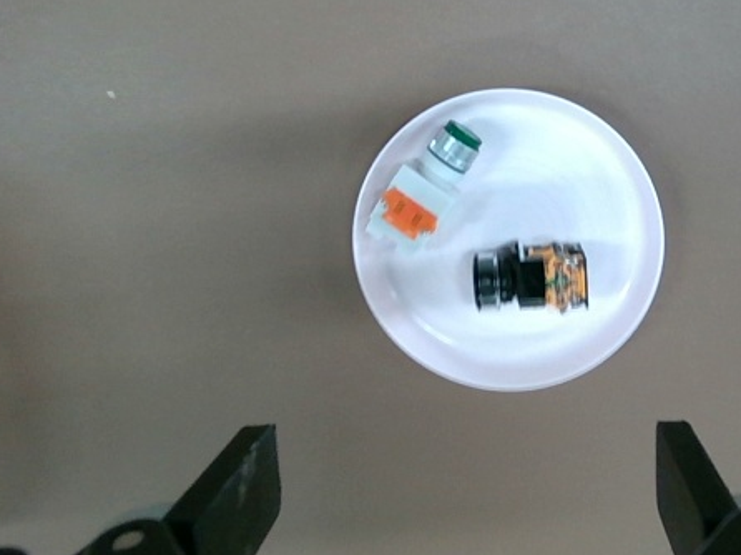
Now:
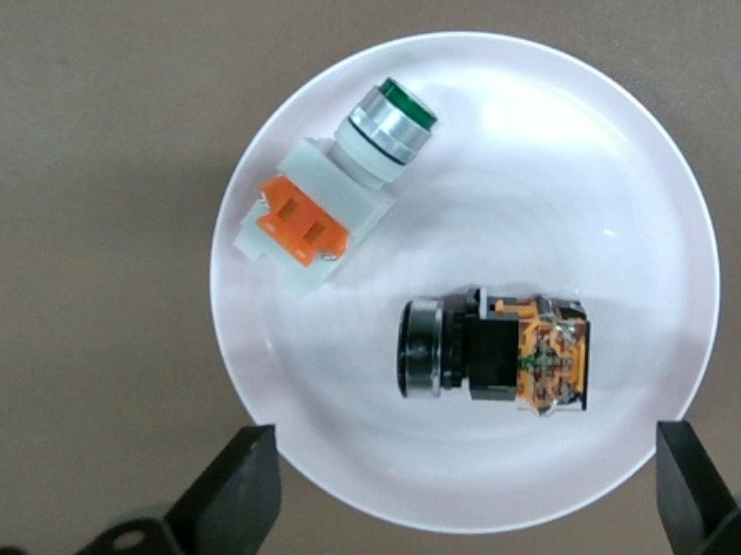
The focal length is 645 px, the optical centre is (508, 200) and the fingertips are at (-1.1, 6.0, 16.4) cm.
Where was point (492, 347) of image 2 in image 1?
[529, 277]
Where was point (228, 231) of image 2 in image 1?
[362, 222]
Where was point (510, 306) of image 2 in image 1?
[537, 251]
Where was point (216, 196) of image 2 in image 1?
[346, 200]
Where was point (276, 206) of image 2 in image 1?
[392, 206]
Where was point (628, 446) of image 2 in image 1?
[614, 329]
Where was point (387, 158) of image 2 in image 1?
[454, 171]
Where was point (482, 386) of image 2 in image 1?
[525, 299]
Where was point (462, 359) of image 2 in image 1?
[512, 285]
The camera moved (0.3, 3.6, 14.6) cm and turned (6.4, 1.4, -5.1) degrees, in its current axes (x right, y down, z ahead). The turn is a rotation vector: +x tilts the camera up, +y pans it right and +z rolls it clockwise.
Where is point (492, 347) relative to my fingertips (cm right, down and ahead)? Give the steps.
In image 1: (529, 277)
Lens distortion: small, but there's too little parallax to triangulate reliably
Depth by eye ≈ 22.5 cm
Right of the camera = (x − centre x) × depth / focal length = (492 − 508) × 22.5 / 645 = -0.6 cm
Down from the camera = (y − centre y) × depth / focal length = (347 − 200) × 22.5 / 645 = 5.1 cm
Offset = (right, down, depth) − fingertips = (-0.6, 5.1, 22.5) − (-1.1, 6.0, 16.4) = (0.5, -0.9, 6.1) cm
Between the fingers? no
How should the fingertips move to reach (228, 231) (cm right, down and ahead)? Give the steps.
In image 1: (362, 222)
Lens distortion: small
With the camera's turn undone = (362, 222) rotated by (-6.4, -1.4, 5.1) degrees = (339, 281)
Shift in x = 339 − 228 = 111 px
Pixels from centre = 339 − 508 = -169 px
Depth = (focal length × move right − pixels from centre × move ahead) / shift = (645 × 0.3 − (-169) × 14.6) / 111 = (193.5 − (-2467.4)) / 111 = 2660.9 / 111 = 24.0 cm
Right of the camera = (x − centre x) × depth / focal length = (228 − 508) × 24.0 / 645 = -10.4 cm
Down from the camera = (y − centre y) × depth / focal length = (231 − 200) × 24.0 / 645 = 1.2 cm
Offset = (right, down, depth) − fingertips = (-10.4, 1.2, 24.0) − (-1.1, 6.0, 16.4) = (-9.3, -4.8, 7.6) cm
Between the fingers? no
